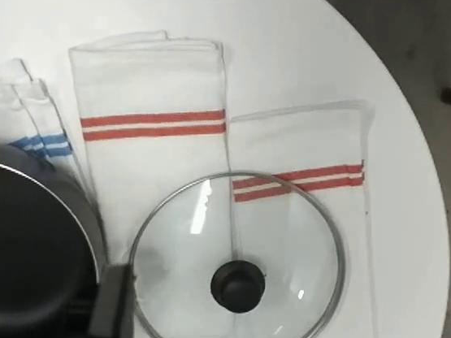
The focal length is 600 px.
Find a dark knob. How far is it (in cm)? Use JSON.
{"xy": [236, 285], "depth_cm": 64.1}
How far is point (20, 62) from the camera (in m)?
0.604
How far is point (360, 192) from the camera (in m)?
0.657
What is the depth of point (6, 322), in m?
0.694
